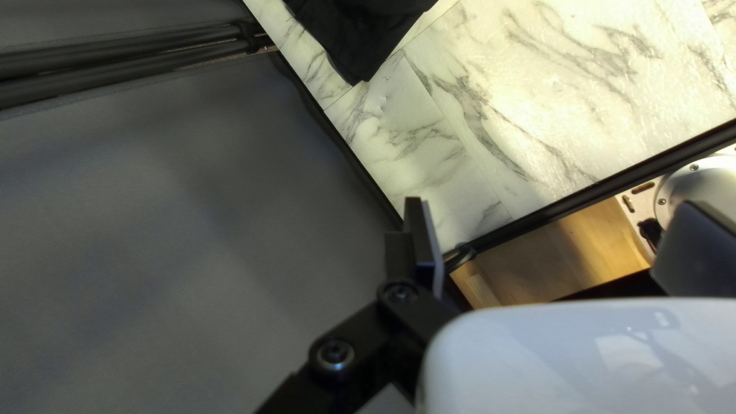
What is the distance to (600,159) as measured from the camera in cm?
56.6

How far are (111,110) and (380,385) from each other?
43.5cm

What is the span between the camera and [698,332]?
7.6cm

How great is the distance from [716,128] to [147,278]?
649 millimetres

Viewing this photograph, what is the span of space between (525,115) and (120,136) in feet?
1.60

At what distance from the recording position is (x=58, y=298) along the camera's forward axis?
0.31m

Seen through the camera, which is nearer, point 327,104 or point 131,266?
point 131,266

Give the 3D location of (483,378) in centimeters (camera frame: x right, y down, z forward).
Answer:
(1.9, 2.7, 7.0)

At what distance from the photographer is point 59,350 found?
298 mm

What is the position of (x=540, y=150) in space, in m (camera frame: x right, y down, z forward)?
(0.237, -0.096, 0.587)

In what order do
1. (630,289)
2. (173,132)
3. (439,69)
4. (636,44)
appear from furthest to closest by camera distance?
(630,289) > (439,69) > (636,44) > (173,132)

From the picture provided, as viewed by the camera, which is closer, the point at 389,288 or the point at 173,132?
the point at 389,288

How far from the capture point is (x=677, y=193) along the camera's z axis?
50.6cm

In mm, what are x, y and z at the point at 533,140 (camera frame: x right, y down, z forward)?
(226, -109, 584)

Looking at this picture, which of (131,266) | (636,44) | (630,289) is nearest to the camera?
(131,266)

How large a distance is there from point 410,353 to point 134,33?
0.52 metres

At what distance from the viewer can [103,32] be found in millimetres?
445

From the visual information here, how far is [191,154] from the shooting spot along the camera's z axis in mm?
467

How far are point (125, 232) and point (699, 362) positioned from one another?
0.41 meters

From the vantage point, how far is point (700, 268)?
12.9 centimetres

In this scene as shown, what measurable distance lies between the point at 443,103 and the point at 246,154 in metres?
0.28

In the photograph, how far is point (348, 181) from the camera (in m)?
0.67

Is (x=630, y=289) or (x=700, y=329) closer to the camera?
(x=700, y=329)
